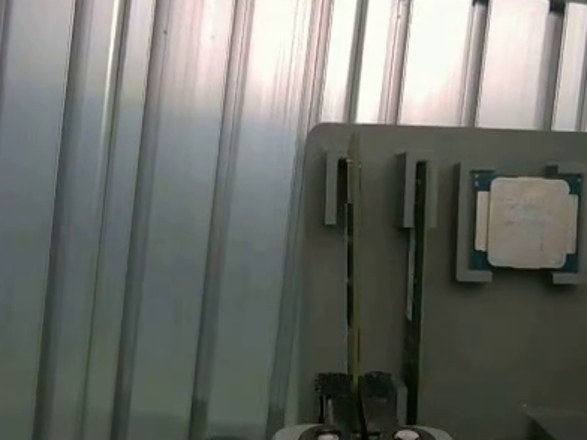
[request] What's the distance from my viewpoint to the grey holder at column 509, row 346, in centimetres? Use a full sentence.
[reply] From the lens, the grey holder at column 509, row 346 is about 29.2 cm away.
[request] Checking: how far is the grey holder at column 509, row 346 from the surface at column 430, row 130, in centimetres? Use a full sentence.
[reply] distance from the grey holder at column 509, row 346 to the surface at column 430, row 130 is roughly 11.5 cm
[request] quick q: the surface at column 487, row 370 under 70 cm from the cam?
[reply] Yep
